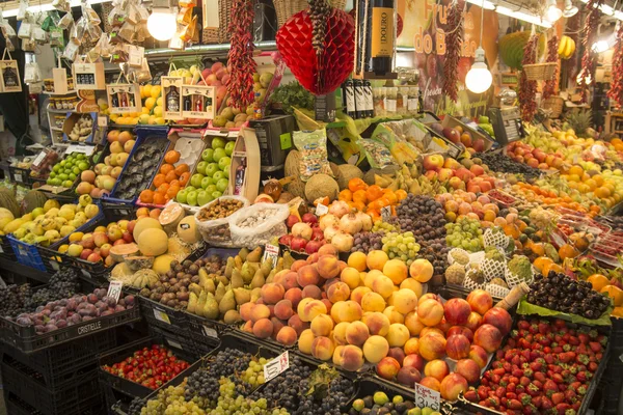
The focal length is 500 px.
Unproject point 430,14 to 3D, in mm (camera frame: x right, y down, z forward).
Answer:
(1713, -2790, 7250)

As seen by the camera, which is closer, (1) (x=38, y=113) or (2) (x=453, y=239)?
(2) (x=453, y=239)

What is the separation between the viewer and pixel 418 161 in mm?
4887

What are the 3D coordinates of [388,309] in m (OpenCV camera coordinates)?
(0.42, 0.55, 2.70)

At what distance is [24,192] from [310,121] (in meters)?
3.70

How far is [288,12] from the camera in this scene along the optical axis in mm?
3607

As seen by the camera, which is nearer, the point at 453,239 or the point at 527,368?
the point at 527,368

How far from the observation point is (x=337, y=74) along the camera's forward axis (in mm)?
3490

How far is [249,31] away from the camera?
12.6 feet

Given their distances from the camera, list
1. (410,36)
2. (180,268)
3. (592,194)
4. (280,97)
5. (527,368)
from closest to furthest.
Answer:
(527,368) < (180,268) < (280,97) < (592,194) < (410,36)

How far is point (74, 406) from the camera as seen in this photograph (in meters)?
3.32

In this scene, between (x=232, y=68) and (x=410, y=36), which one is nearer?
(x=232, y=68)

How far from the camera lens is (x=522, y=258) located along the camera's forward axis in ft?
9.38

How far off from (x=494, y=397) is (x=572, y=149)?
608cm

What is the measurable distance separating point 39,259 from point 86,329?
155 cm

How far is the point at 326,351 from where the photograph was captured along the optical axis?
2.55 metres

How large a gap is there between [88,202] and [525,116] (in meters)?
6.12

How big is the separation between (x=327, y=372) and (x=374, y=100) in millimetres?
3645

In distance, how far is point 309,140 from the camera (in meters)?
4.25

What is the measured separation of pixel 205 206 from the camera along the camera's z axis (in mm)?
4035

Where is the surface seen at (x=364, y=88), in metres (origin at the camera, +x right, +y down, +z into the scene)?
(0.54, -1.21, 5.11)

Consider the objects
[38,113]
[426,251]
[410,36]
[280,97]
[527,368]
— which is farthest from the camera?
[38,113]

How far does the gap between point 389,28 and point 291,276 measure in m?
1.52
